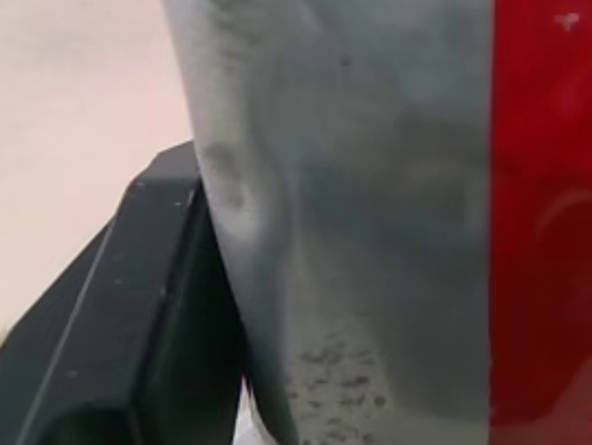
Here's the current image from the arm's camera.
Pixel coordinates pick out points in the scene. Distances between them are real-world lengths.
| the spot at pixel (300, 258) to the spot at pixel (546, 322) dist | 1.8 centimetres |
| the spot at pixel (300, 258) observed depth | 6.4 centimetres |
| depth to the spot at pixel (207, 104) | 6.1 centimetres |
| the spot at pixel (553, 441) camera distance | 6.8 centimetres |
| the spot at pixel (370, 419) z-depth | 7.1 centimetres |
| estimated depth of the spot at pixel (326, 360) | 6.9 centimetres |
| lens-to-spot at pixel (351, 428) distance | 7.3 centimetres |
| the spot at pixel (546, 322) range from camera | 6.1 centimetres |
